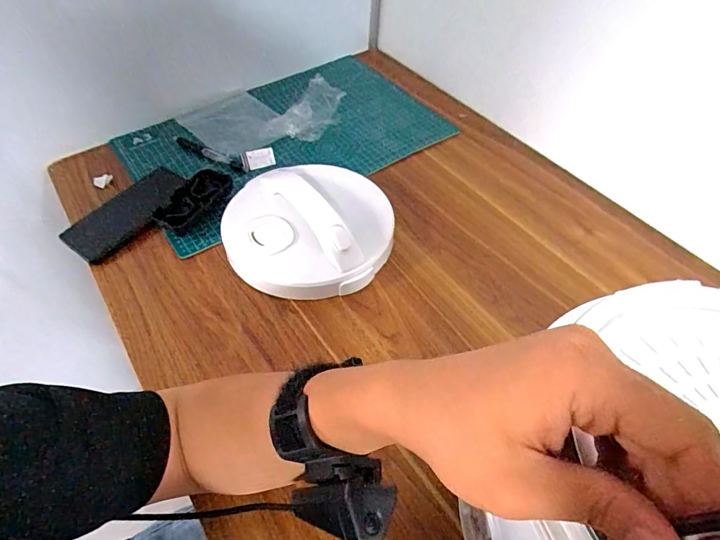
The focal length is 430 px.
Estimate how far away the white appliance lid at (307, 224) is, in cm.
51.3
